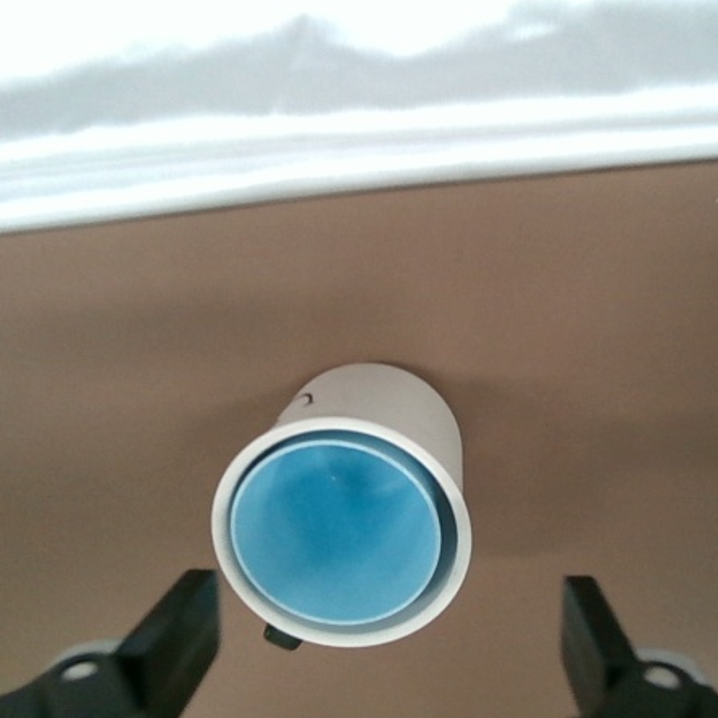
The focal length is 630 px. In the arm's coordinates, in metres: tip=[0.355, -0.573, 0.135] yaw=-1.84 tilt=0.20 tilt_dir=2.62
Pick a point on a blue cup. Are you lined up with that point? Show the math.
Blue cup: pixel (334, 521)
Where the gripper would land: (407, 513)
Gap right in the image ≈ -0.026 m
Gap up in the image ≈ -0.006 m
Image right, in the arm's axes = (cos(yaw), sin(yaw)) = (cos(-1.84), sin(-1.84)) = (-0.266, -0.964)
Image up, in the arm's axes = (-sin(yaw), cos(yaw)) = (0.964, -0.266)
Move = gap right × image right + gap up × image up = -0.026 × (-0.266, -0.964) + (-0.006) × (0.964, -0.266) = (0.001, 0.027) m
Goal = tip + move = (0.355, -0.573) + (0.001, 0.027) = (0.356, -0.546) m
Length of the move = √(0.001² + 0.027²) = 0.027 m
Lined up (within 0.02 m)? 0.027 ≥ 0.02, so no
